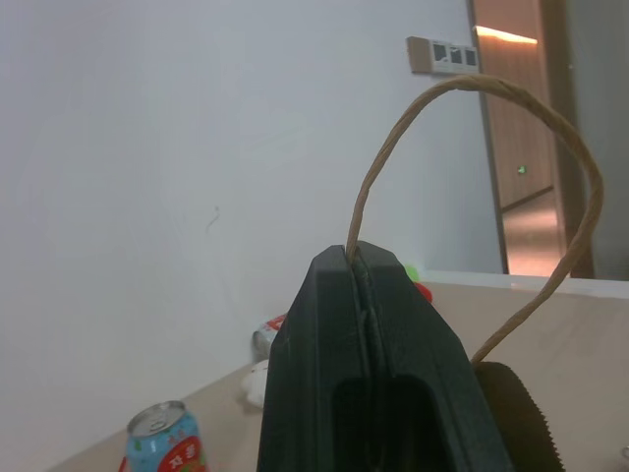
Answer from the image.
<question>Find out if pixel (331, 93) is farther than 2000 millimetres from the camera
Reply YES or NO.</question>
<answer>NO</answer>
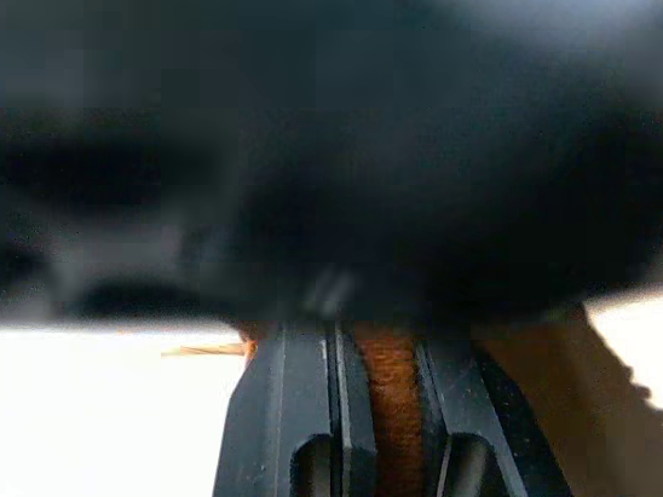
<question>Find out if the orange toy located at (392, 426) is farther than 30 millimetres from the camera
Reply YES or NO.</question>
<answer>YES</answer>
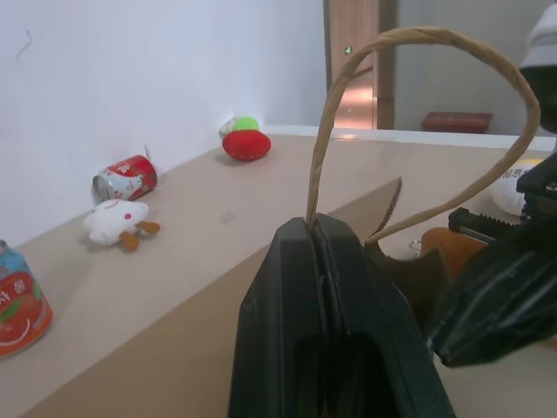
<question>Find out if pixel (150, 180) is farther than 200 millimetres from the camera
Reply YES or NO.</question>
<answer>YES</answer>
